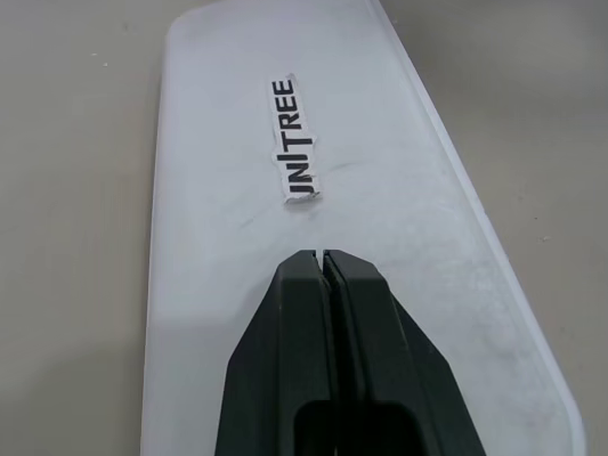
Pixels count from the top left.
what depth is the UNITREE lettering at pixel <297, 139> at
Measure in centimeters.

12.6

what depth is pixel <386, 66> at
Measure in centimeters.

13.9

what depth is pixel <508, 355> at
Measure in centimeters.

8.5

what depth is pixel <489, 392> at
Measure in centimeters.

8.2

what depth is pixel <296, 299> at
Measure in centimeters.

7.1

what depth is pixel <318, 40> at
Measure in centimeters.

14.9

